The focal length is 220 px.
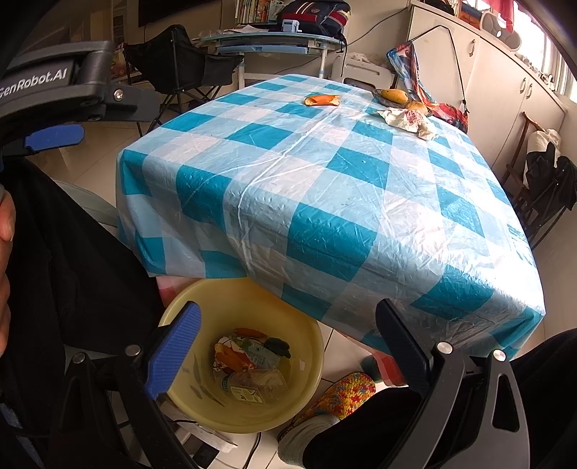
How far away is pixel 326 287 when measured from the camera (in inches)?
7.36

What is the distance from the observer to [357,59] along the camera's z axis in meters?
0.906

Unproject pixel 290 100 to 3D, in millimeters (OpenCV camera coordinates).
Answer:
(3, -228, 308)

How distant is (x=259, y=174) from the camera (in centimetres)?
16.3

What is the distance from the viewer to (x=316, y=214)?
5.62 inches

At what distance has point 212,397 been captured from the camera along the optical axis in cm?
29.9

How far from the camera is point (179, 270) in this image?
10.40 inches

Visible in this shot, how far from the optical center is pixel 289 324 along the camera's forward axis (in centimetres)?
36.2

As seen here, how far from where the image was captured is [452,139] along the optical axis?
316 millimetres

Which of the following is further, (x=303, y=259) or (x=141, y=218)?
(x=141, y=218)

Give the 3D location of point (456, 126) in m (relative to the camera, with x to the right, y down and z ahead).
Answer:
(0.942, -0.646, 0.851)

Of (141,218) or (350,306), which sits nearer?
(350,306)

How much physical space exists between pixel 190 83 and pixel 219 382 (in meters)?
1.155

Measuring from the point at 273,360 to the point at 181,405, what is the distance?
24.9 cm

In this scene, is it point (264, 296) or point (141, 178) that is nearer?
point (141, 178)

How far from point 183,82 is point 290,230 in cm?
105.9

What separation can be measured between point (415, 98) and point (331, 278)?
125.7 centimetres

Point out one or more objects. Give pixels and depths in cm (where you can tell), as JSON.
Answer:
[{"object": "crumpled paper wrapper", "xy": [408, 121], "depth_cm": 27.2}, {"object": "glass dish", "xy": [388, 102]}, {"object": "yellow basin", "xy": [310, 346], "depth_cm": 26.6}, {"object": "knitted slipper", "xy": [339, 397], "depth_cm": 35.3}, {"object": "orange peel", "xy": [322, 100], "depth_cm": 29.8}, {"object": "blue checked table", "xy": [325, 188], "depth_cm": 16.0}]
